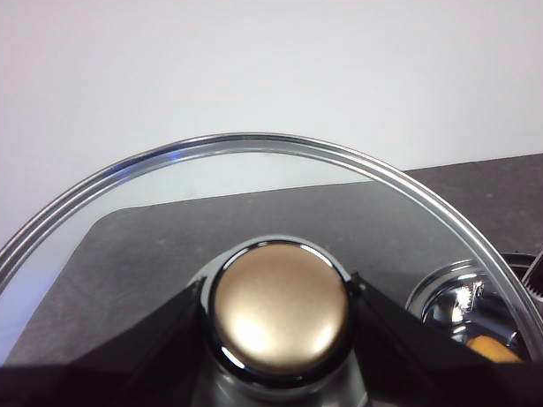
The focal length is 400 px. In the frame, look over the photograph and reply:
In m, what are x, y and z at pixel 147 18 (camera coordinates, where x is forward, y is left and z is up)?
(0.711, 0.215, 0.322)

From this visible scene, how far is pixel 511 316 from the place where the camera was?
0.160m

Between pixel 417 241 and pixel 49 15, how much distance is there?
74.5cm

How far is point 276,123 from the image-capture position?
824mm

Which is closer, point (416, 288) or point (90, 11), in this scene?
point (416, 288)

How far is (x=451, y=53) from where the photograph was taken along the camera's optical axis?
0.751 m

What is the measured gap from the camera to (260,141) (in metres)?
0.200

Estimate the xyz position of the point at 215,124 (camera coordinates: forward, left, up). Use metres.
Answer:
(0.821, 0.113, 0.162)

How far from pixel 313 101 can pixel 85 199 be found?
0.674 meters

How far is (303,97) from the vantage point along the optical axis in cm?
79.6

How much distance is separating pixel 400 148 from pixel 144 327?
83.6cm

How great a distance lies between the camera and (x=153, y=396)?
85mm

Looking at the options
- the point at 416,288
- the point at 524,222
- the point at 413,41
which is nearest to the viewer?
the point at 416,288

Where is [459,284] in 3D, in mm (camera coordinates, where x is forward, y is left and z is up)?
(440, -207, -90)

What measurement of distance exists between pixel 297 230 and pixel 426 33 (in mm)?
432

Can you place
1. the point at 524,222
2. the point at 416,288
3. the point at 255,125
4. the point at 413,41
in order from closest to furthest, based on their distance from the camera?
the point at 416,288 → the point at 524,222 → the point at 413,41 → the point at 255,125

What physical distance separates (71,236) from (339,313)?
35.53 inches

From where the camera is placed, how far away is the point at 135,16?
0.707 meters

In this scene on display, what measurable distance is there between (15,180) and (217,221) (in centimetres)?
45.3

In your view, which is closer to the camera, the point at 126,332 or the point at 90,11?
the point at 126,332

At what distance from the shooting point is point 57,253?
0.832 metres

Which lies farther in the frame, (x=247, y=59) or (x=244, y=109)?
(x=244, y=109)

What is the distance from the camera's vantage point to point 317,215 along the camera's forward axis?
80.2 centimetres
